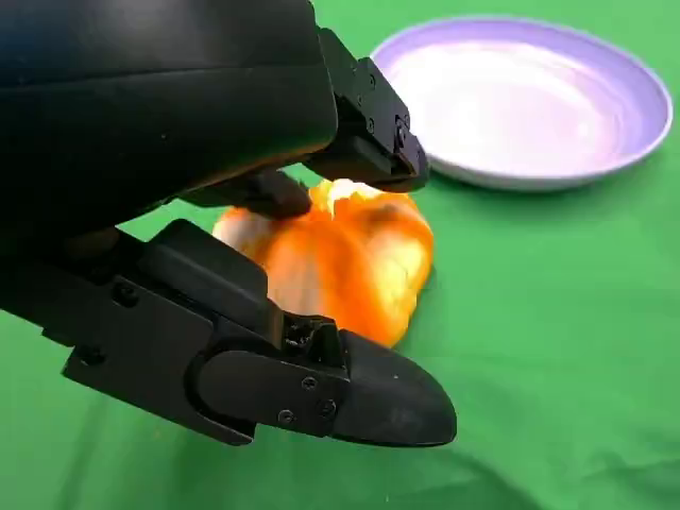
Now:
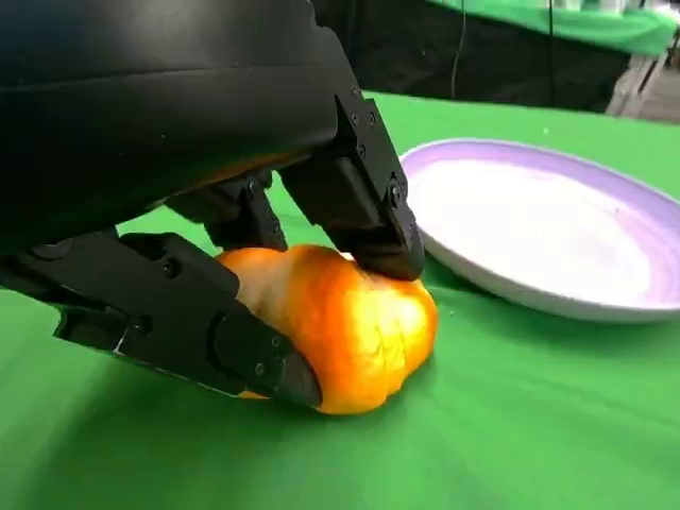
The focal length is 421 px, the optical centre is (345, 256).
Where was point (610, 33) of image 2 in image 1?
out of view
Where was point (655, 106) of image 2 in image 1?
out of view
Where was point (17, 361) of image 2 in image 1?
hidden
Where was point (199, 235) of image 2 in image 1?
hidden
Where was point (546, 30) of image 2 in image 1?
out of view
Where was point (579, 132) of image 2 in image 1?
out of view
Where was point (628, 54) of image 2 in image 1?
out of view
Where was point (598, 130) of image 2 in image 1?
out of view
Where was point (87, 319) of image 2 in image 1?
on the gripper
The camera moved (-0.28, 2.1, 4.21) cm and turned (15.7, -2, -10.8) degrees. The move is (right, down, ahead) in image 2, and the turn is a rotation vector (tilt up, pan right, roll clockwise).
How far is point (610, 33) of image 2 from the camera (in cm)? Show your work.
In image 1: out of view, so can't triangulate
Depth by eye ≈ 81.9 cm
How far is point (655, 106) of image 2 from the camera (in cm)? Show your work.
In image 1: out of view, so can't triangulate
Depth by eye ≈ 92.6 cm
